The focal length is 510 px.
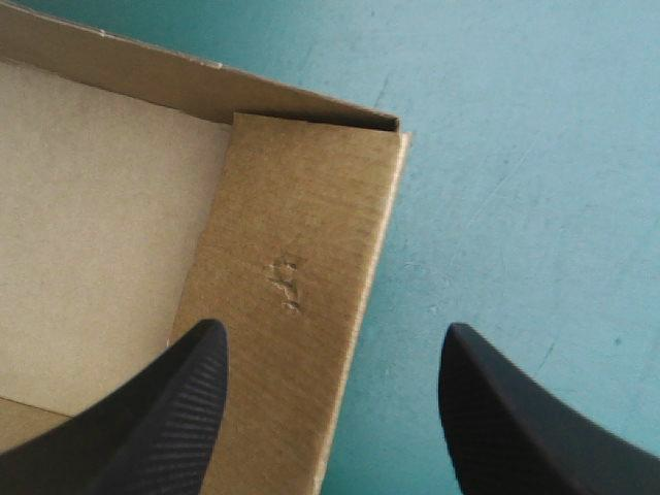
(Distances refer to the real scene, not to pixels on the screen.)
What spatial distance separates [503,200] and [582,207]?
44mm

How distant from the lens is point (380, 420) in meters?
0.281

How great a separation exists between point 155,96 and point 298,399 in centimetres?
16.6

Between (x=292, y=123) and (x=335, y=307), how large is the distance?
8.6 cm

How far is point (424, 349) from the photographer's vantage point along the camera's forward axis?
28.2cm

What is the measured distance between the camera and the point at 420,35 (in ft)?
0.952

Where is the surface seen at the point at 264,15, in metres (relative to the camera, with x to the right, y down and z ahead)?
(-0.036, -0.117, 0.289)

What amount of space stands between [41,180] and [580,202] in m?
0.294

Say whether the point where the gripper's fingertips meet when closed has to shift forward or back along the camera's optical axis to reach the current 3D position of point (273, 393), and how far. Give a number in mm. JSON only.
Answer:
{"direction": "forward", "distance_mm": 72}

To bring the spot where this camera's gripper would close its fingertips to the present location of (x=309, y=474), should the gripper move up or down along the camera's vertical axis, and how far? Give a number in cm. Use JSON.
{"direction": "down", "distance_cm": 5.5}

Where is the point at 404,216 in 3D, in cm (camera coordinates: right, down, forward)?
(4.2, -0.4, 28.5)

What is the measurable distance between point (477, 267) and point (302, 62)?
0.151 metres

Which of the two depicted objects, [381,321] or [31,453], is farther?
[381,321]

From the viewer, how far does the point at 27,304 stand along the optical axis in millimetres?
273

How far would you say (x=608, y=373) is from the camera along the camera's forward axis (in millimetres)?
283

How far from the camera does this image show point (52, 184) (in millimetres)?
275

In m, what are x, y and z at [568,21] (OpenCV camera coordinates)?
(0.136, -0.115, 0.292)

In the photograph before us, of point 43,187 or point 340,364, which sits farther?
point 43,187

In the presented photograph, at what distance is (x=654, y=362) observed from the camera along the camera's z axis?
0.284 m

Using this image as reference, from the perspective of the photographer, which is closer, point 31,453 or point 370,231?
point 31,453

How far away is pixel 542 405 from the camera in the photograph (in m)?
0.084

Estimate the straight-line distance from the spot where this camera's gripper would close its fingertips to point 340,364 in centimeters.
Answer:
5.8

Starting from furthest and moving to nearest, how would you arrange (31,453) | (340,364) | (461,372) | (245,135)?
1. (245,135)
2. (340,364)
3. (461,372)
4. (31,453)

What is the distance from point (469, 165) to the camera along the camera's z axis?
11.30 inches

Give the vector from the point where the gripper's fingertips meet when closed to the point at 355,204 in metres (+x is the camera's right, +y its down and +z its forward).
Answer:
(0.008, -0.039, 0.067)

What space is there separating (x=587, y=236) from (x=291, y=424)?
0.198 metres

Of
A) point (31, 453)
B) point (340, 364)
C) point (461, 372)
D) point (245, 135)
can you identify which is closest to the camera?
point (31, 453)
